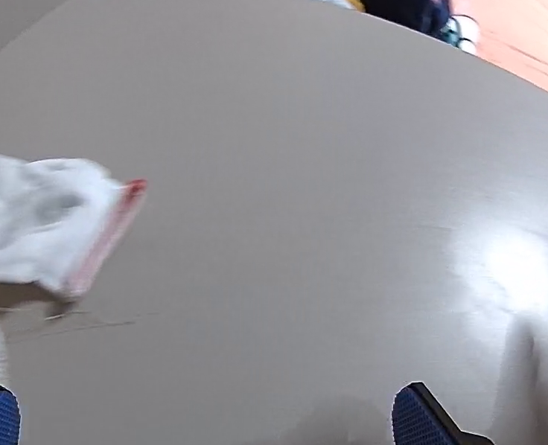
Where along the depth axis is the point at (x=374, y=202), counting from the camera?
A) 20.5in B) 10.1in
B)
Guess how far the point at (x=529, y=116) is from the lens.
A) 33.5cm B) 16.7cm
A)
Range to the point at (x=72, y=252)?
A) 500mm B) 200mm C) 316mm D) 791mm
B)
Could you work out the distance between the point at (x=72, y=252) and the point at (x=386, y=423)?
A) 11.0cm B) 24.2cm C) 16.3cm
C)
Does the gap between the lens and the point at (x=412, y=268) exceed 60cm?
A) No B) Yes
A)
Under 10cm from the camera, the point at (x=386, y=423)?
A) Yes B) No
B)
